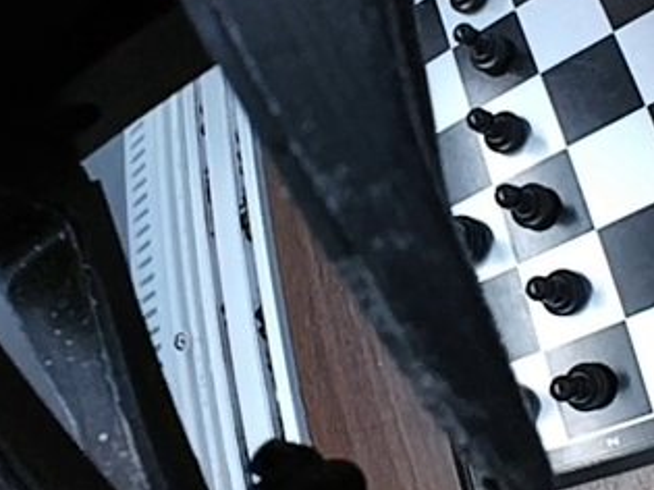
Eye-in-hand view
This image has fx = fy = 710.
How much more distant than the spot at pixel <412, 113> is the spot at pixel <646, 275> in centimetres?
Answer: 15 cm
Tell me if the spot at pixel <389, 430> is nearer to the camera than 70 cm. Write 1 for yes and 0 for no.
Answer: 1
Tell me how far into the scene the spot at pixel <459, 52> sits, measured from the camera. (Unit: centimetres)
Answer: 27 cm
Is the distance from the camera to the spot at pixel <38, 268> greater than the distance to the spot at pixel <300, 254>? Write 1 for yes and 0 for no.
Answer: 0
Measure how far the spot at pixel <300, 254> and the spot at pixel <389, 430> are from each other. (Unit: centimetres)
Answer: 10 cm
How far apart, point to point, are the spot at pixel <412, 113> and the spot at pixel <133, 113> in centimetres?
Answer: 7 cm
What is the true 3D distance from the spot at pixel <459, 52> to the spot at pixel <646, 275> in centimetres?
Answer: 12 cm
